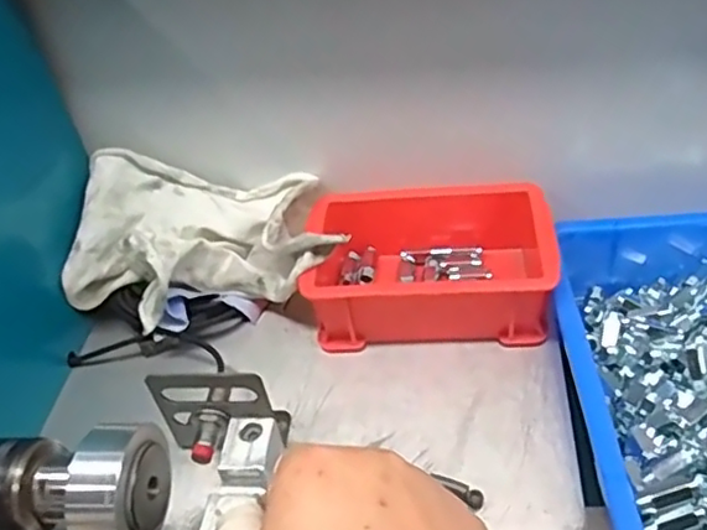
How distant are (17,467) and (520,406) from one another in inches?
9.76

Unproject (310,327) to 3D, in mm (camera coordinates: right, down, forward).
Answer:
(-28, 41, 458)

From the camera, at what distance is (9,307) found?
46.9 centimetres

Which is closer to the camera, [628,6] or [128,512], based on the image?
[128,512]

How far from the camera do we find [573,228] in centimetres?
43.6

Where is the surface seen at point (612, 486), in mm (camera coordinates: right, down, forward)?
(116, 99, 311)

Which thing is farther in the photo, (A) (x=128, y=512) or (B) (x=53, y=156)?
(B) (x=53, y=156)

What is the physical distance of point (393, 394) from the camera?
406 millimetres

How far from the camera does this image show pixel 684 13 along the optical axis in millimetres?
397

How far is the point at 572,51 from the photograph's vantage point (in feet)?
1.424

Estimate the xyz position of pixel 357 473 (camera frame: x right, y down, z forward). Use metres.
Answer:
(0.001, 0.066, 0.222)

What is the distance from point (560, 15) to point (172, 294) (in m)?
0.287

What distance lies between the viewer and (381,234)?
1.569 feet

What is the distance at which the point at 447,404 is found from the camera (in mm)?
396

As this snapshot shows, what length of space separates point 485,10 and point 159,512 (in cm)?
32.3

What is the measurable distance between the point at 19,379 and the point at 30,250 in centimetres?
8.9

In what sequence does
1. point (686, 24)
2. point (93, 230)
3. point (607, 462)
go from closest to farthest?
point (607, 462) < point (686, 24) < point (93, 230)

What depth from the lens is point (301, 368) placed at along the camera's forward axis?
42.9 cm

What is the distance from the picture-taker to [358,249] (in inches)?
18.90

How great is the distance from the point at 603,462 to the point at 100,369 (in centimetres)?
30.3

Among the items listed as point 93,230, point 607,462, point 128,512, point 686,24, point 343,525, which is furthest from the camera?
point 93,230

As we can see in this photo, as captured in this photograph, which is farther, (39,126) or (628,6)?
(39,126)

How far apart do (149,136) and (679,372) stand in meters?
0.358
